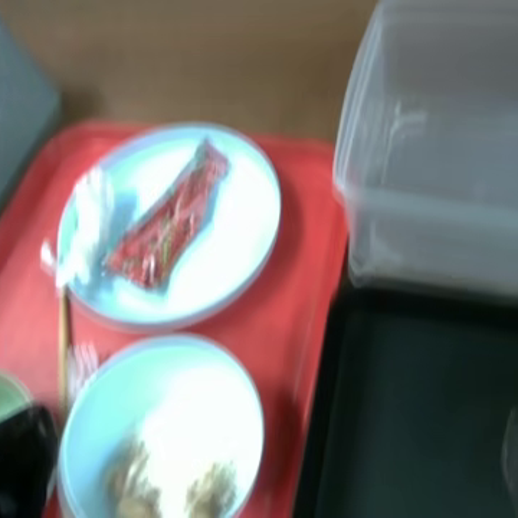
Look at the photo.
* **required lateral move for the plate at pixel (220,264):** left
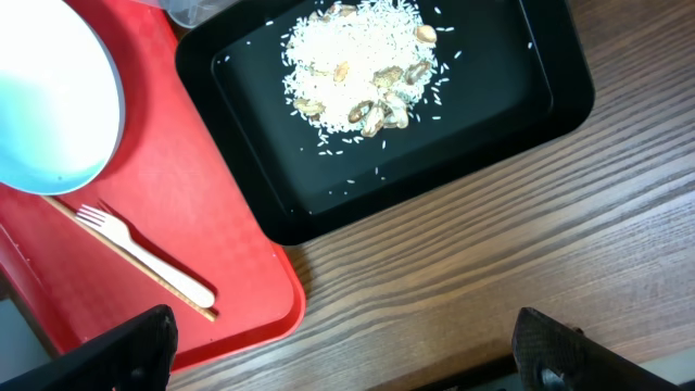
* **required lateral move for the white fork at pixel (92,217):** left
